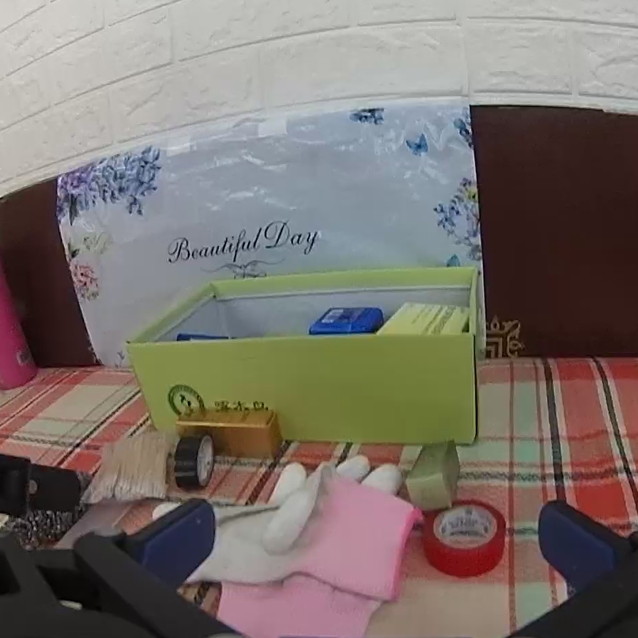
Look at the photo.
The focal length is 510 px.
the green box at <337, 388> compared to the red tape roll, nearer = red tape roll
grip width for the red tape roll (cm) = 4.6
